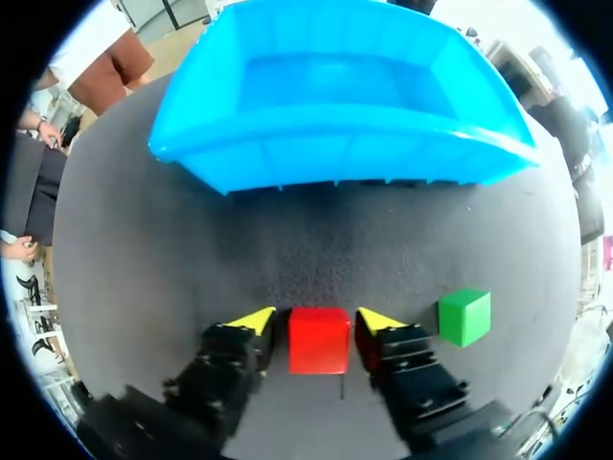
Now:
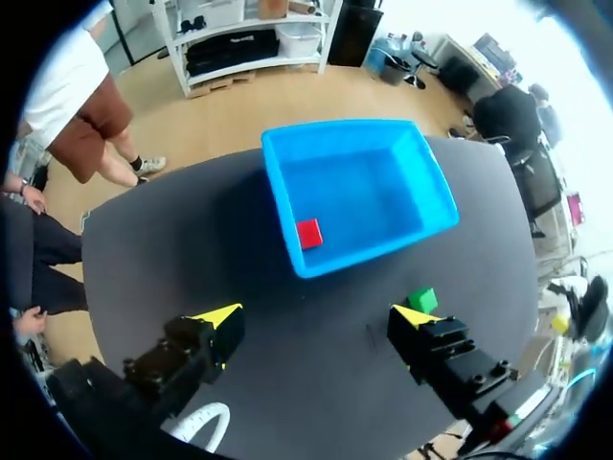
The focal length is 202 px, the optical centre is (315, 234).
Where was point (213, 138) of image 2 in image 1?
hidden
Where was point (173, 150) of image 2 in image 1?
hidden
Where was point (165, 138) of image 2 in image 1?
hidden
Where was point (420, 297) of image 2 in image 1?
[467, 306]
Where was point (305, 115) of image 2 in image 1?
hidden
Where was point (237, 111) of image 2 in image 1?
hidden
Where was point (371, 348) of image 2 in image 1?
[336, 384]
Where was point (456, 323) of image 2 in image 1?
on the gripper
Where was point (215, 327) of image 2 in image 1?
on the gripper
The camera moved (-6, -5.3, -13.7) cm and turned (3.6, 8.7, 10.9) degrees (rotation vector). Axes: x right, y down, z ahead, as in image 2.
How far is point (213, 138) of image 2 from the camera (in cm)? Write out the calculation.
In image 1: hidden, so can't triangulate
Estimated depth ≈ 100.2 cm
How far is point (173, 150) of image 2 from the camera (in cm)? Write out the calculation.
In image 1: hidden, so can't triangulate
Estimated depth ≈ 95.2 cm
